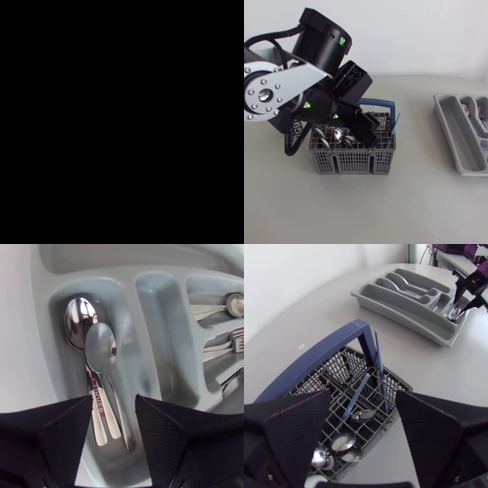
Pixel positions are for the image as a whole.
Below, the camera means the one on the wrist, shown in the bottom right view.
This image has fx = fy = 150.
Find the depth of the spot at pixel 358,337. About 17.2 centimetres.
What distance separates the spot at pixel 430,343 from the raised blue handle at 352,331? About 30.7 centimetres.
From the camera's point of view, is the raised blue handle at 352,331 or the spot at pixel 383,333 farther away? The spot at pixel 383,333.
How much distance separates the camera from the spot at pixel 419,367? About 35.6 centimetres.
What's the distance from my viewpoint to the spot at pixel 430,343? About 38.9 centimetres.
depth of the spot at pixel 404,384 About 20.7 centimetres.
